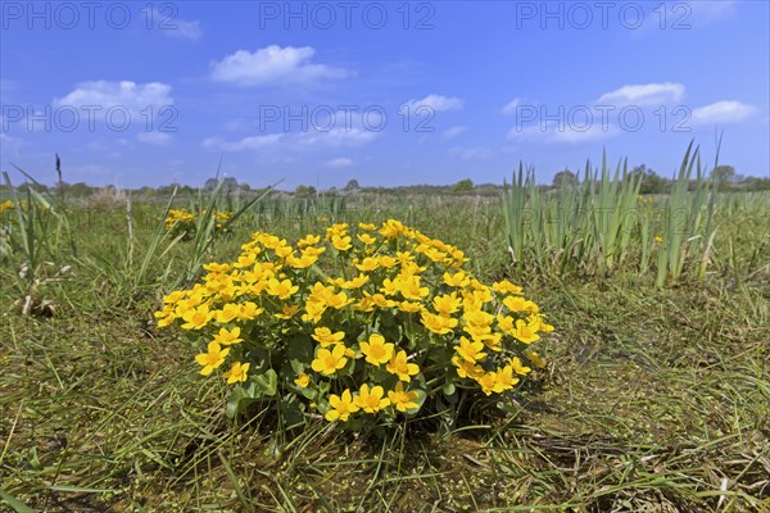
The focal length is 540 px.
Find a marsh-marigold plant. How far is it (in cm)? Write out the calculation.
Location: (356, 323)
Endpoints: (155, 316), (548, 331)
Size in the image = sqrt((548 - 155)**2 + (331 - 316)**2) = 393 px
Physical size ~ 44.0 cm
Depth = focal length * physical size / size in the image = 540 * 44.0 / 393 = 60.5 cm
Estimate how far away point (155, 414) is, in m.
0.653
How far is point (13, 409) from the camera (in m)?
0.695
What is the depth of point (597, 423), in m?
0.631
